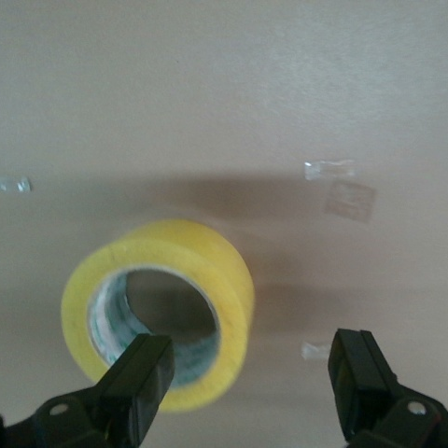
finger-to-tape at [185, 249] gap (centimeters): 6.7
